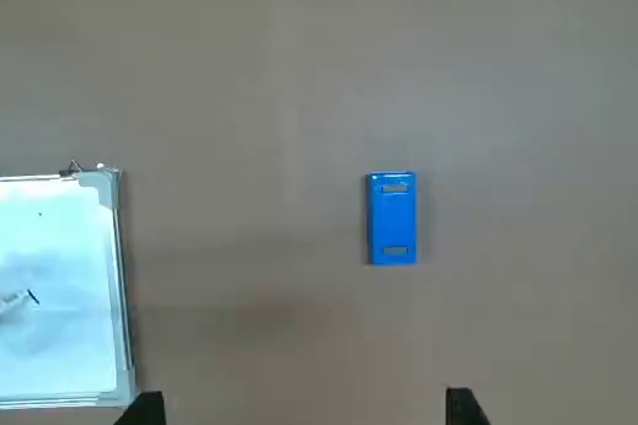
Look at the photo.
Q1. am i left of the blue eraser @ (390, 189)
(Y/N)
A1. Y

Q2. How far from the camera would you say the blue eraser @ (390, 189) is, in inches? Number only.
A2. 21.7

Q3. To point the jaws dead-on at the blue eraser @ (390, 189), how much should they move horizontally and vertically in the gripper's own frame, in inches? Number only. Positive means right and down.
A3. 2.7, -2.0

